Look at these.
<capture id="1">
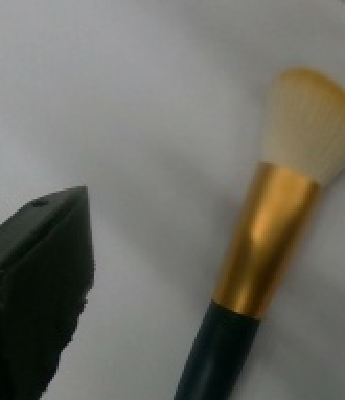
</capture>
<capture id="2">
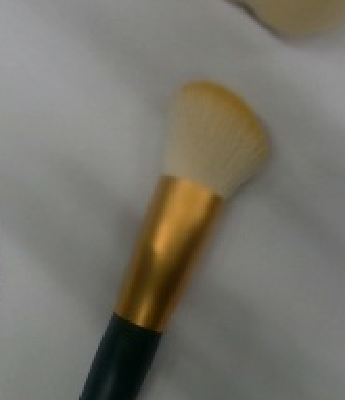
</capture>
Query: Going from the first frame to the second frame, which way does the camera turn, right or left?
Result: Right.
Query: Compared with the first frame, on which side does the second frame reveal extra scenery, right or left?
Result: Right.
